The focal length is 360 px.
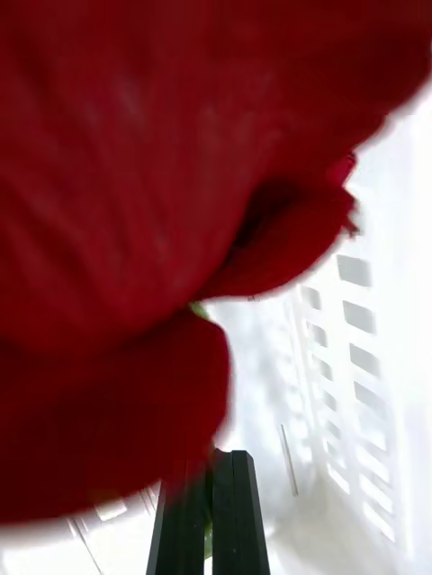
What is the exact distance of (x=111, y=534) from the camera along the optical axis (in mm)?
249

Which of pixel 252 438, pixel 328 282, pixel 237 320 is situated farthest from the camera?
pixel 252 438

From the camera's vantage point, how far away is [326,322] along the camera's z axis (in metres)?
0.219

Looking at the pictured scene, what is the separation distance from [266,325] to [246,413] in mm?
67

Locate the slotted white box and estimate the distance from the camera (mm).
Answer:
(404, 377), 180 mm

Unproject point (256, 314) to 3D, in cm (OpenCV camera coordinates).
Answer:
(3.0, 1.7, 23.5)

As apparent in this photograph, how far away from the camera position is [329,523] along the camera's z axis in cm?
29.9

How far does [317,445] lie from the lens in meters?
0.279

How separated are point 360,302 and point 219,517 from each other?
0.136 meters

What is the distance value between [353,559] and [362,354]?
0.652ft

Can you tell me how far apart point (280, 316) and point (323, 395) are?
67 mm

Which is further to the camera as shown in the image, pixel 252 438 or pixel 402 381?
pixel 252 438

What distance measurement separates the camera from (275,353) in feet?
0.810

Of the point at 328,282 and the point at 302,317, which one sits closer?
the point at 328,282

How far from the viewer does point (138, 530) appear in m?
0.255

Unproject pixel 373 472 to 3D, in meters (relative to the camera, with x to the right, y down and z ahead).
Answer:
(0.105, 0.120, 0.227)

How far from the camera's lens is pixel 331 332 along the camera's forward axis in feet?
0.712

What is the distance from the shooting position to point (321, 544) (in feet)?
0.979
